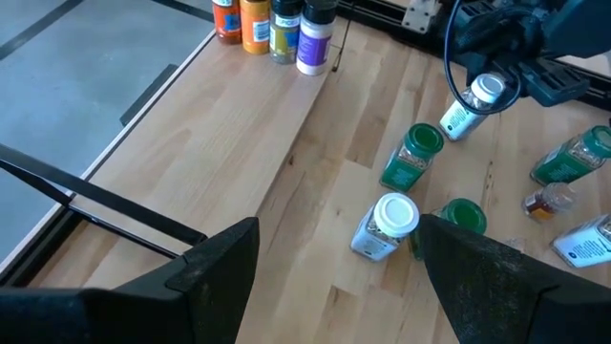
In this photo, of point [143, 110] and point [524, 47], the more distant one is point [143, 110].
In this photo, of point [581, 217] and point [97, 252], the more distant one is point [581, 217].
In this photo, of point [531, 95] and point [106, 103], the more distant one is point [106, 103].
